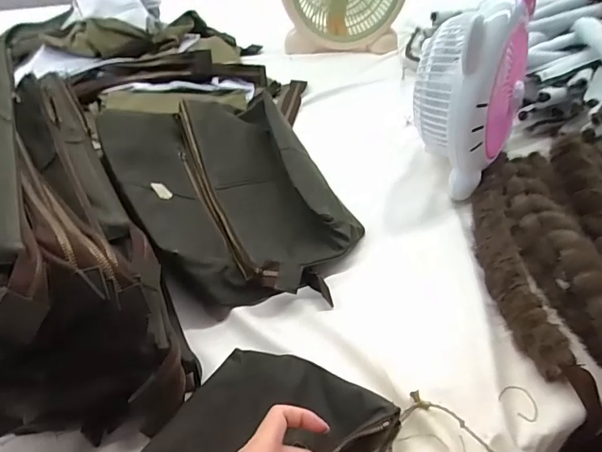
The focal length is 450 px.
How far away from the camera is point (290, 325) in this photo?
1.669 feet

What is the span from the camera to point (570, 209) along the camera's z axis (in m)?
0.612

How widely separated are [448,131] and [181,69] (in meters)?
0.435

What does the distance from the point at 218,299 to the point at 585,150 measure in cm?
58.7

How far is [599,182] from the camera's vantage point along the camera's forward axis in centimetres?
62.0

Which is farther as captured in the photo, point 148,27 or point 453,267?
point 148,27

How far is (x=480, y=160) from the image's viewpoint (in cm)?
65.1

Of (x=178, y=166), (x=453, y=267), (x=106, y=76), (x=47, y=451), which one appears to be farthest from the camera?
(x=106, y=76)

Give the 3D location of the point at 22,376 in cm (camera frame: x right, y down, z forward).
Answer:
(-20.8, 11.5, 34.7)

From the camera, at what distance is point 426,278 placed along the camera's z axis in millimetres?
558

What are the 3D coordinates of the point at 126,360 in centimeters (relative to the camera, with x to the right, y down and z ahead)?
(-14.5, 11.4, 38.0)

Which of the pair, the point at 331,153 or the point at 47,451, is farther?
the point at 331,153

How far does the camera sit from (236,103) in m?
0.784

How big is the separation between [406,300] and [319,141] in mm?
376

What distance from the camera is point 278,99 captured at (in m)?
0.863

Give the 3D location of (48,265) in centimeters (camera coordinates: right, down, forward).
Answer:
(-17.2, 2.8, 32.2)

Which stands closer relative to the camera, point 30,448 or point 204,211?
point 30,448

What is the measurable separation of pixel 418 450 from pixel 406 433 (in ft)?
0.062

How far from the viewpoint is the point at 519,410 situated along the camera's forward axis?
0.431 meters

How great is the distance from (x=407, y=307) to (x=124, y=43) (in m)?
0.622

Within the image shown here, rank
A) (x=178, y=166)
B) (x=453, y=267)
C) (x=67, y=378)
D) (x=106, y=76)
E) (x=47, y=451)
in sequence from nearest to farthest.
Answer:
(x=67, y=378)
(x=47, y=451)
(x=453, y=267)
(x=178, y=166)
(x=106, y=76)

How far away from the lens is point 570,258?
53.6 centimetres

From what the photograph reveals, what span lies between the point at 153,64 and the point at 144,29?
74 millimetres
